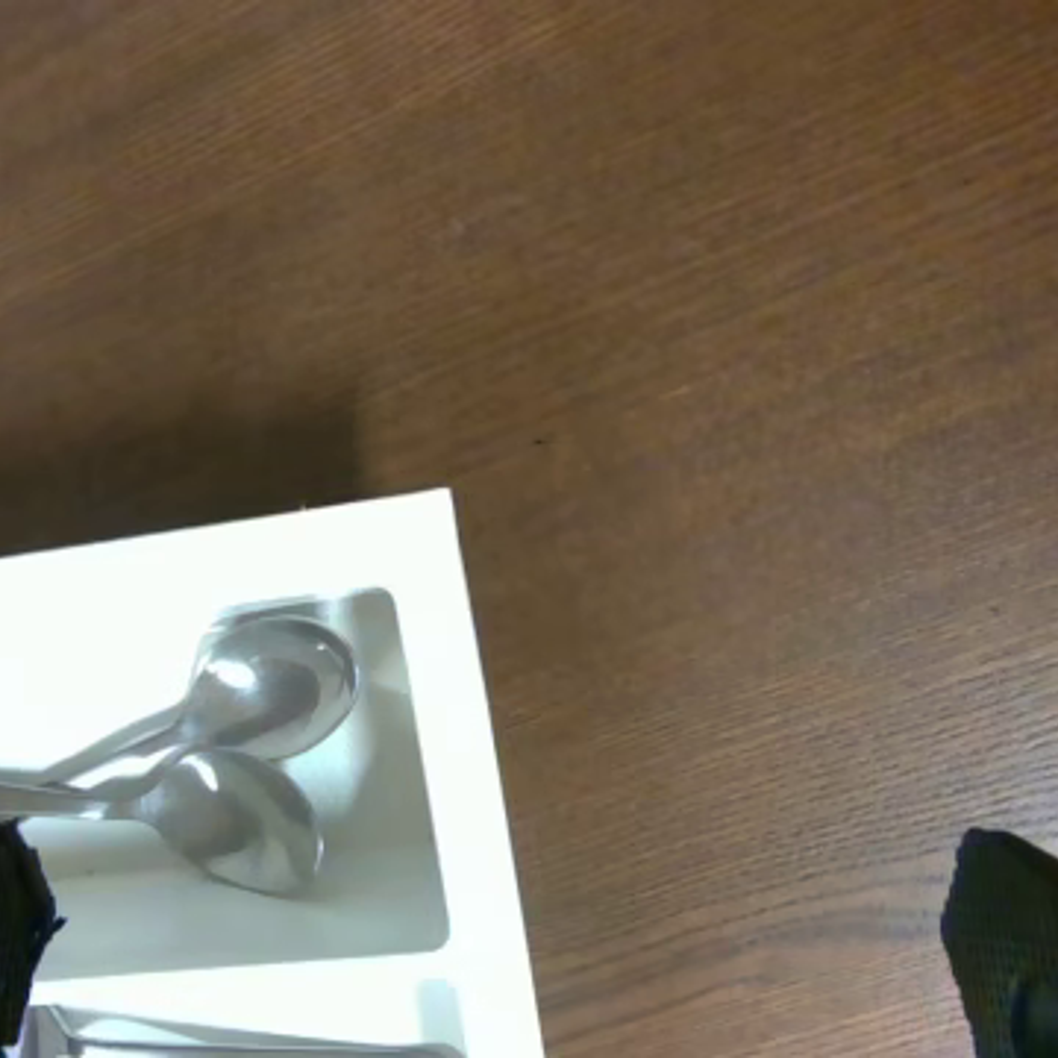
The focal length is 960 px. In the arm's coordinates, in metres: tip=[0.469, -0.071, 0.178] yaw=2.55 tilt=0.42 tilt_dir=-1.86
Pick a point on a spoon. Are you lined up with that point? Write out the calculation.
Spoon: pixel (221, 806)
Spot straight below the gripper: (571, 631)
Gap right in the image ≈ -0.101 m
Gap up in the image ≈ -0.054 m
Image right, in the arm's axes = (cos(yaw), sin(yaw)) = (cos(2.55), sin(2.55)) = (-0.830, 0.558)
Image up, in the arm's axes = (-sin(yaw), cos(yaw)) = (-0.558, -0.830)
Move = gap right × image right + gap up × image up = -0.101 × (-0.830, 0.558) + (-0.054) × (-0.558, -0.830) = (0.114, -0.012) m
Target = tip + move = (0.469, -0.071) + (0.114, -0.012) = (0.583, -0.083) m
Length of the move = √(0.114² + (-0.012)²) = 0.115 m
Lined up (within 0.02 m)? 0.115 ≥ 0.02, so no
